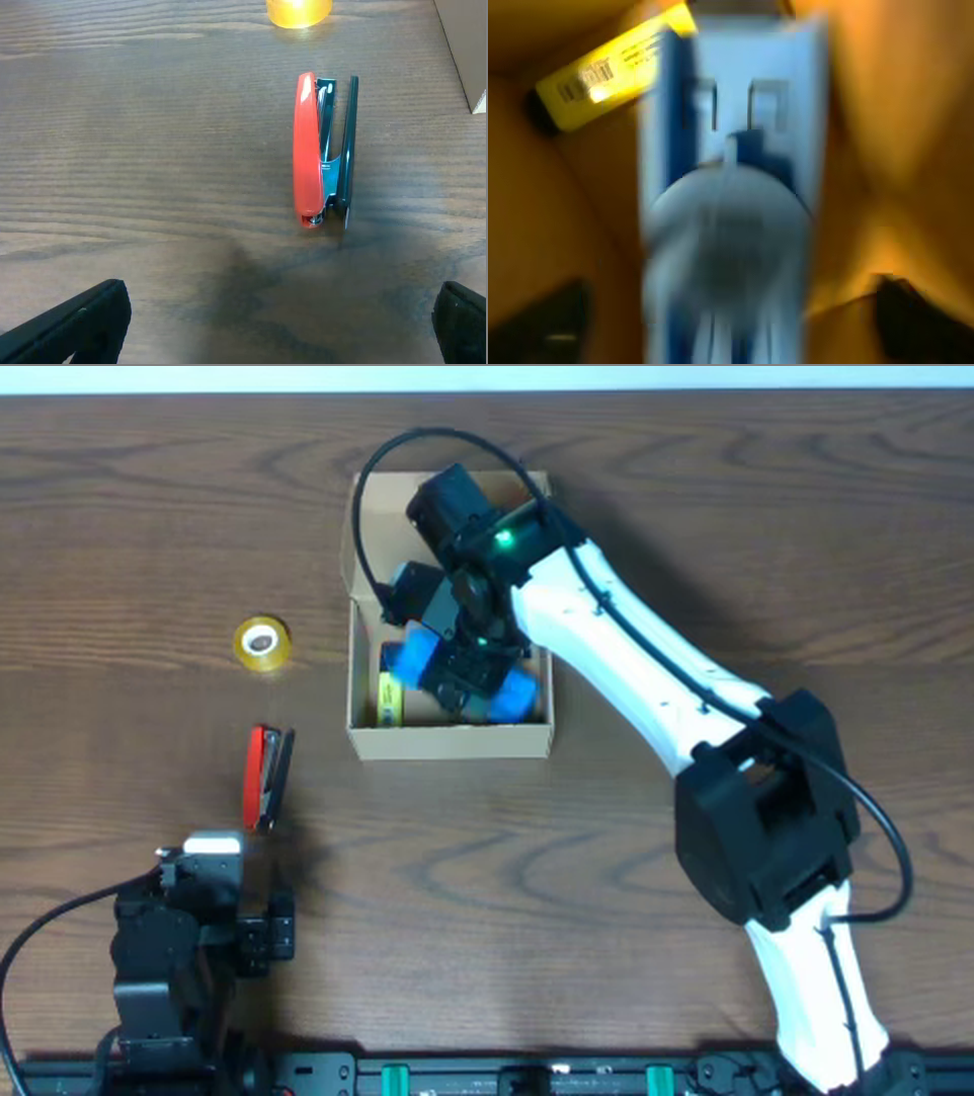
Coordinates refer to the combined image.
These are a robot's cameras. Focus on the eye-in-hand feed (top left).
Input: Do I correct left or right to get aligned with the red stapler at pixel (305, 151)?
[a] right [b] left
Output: a
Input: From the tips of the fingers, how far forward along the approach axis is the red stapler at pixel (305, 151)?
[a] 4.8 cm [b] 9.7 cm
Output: b
